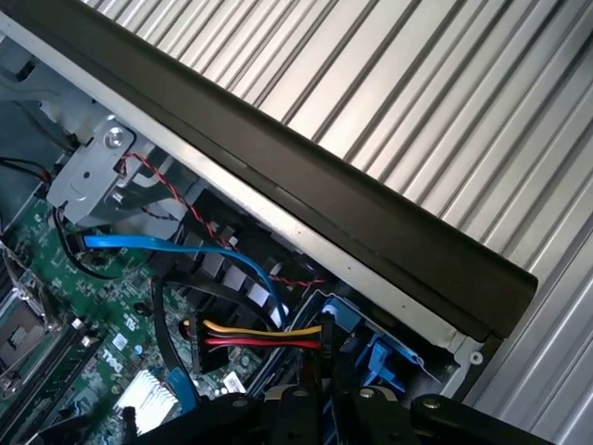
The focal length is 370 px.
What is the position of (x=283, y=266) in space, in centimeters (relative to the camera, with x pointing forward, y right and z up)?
(23.5, -0.8, -2.6)

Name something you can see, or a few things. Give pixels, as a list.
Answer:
- yellow-red power cable (263, 334)

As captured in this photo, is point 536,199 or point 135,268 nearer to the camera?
point 536,199

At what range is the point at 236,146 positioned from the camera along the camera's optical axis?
0.19 m

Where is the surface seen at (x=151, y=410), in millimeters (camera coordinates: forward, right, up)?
(312, -125, -159)

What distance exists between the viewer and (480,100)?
0.34 metres

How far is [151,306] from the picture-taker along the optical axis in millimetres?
342

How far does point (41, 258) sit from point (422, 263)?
396mm

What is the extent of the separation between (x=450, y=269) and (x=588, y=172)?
0.813ft

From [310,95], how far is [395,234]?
262 mm

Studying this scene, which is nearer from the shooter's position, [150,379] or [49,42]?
[49,42]

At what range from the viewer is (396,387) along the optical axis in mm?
187

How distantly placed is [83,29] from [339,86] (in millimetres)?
231

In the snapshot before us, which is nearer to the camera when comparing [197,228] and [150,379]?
[197,228]

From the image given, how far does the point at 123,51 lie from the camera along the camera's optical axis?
0.22 m

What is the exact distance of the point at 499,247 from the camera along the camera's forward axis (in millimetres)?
309

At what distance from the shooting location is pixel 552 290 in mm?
293

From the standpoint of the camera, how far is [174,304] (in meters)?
0.34
